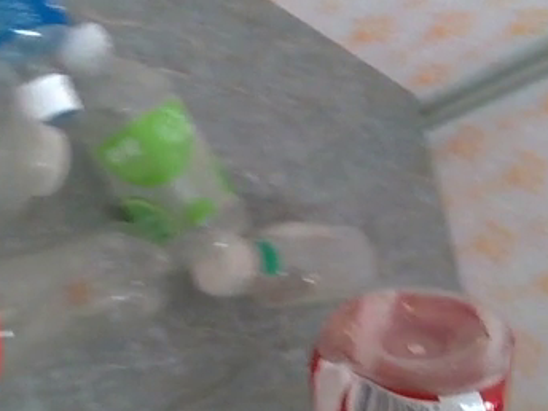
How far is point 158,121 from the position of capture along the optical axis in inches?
14.70

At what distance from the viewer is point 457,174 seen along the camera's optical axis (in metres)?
0.88

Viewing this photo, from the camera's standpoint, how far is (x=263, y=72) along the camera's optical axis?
0.60 metres

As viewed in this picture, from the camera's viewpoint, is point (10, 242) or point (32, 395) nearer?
point (32, 395)

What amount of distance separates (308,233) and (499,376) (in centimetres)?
26.8

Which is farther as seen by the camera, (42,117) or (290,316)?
(290,316)

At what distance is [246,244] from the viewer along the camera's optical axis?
16.26 inches

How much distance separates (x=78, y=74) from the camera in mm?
371

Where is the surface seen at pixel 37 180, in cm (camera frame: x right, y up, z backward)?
(-12.2, 1.3, -31.3)

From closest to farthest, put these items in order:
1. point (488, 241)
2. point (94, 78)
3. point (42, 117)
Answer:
1. point (42, 117)
2. point (94, 78)
3. point (488, 241)

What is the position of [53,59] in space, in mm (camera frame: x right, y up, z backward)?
(-123, 81, -342)

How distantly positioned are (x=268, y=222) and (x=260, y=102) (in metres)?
0.12

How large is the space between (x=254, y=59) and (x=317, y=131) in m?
0.10

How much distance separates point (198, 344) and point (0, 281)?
0.15 m

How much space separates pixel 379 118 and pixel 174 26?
327mm

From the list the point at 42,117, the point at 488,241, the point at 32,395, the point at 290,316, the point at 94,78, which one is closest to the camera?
the point at 32,395

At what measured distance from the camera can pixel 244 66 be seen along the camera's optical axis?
0.58 metres

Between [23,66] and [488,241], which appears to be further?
[488,241]

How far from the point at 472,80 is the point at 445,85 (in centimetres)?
3.4

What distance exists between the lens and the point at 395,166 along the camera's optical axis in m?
0.76

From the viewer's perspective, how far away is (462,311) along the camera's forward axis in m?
0.24

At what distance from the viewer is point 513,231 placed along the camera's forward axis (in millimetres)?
809

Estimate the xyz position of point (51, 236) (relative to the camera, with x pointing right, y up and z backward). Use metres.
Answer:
(-0.131, -0.018, -0.356)
